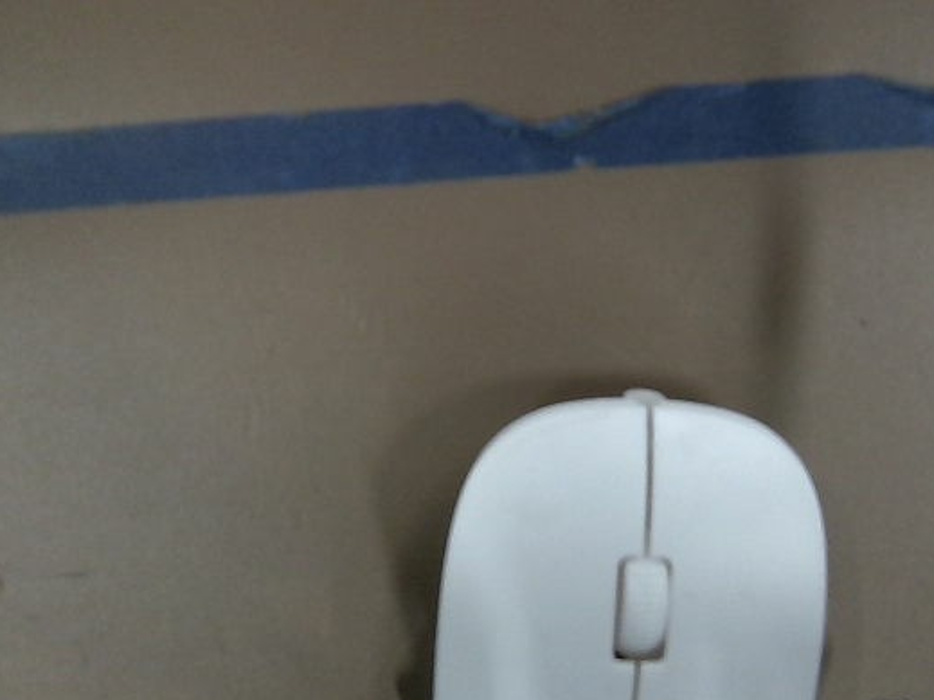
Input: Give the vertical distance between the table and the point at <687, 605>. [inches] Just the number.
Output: 0.7
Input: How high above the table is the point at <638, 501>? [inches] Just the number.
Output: 0.6
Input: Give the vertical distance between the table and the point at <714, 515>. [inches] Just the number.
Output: 0.6
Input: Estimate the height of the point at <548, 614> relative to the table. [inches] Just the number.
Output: 0.7
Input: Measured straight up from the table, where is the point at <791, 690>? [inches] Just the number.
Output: 0.8
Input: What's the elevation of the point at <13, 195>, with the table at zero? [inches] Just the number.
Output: 0.0
